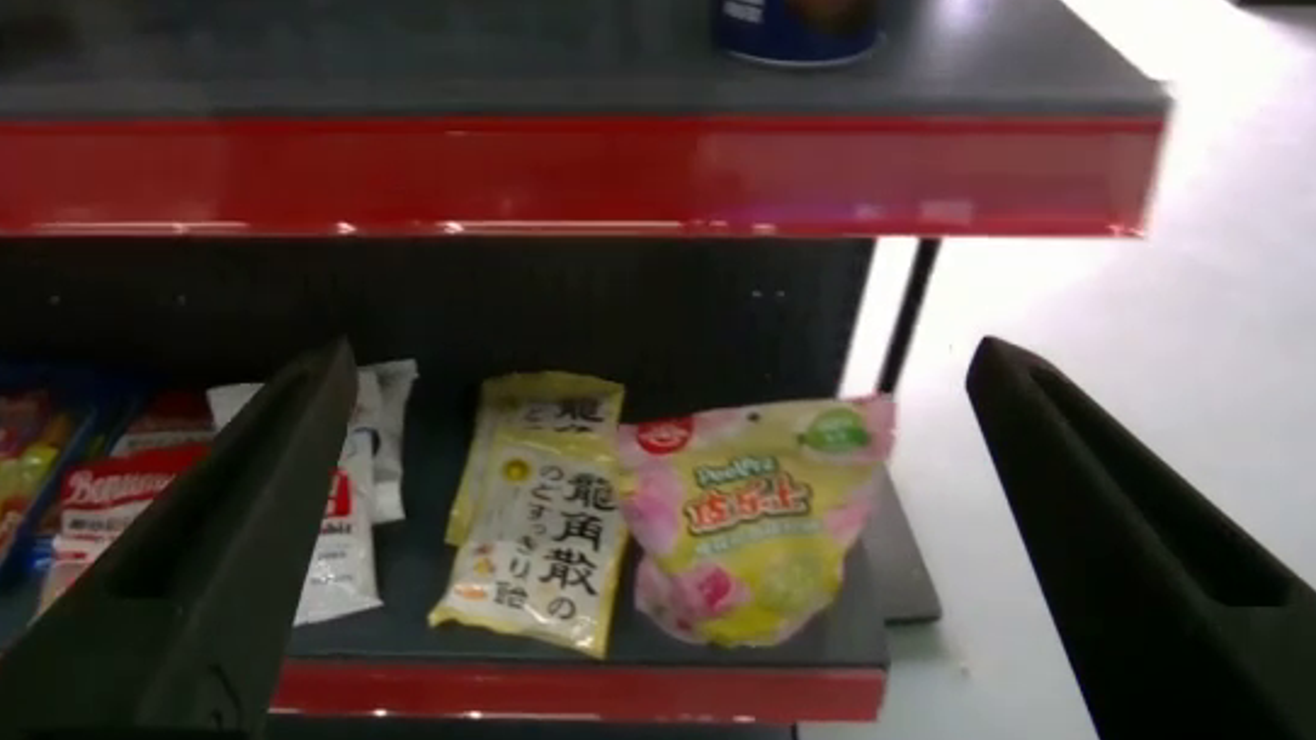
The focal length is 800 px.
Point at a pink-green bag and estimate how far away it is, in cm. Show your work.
Position in the image: (758, 520)
Opposite edges: (633, 534), (868, 517)
Size in the image = √((868 - 633)² + (534 - 517)²) = 236 px
Actual size ≈ 15.5 cm
Depth = focal length × actual size / size in the image = 800 × 15.5 / 236 = 52.5 cm
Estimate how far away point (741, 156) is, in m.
0.27
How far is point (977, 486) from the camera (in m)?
1.28
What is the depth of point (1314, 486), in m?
1.31
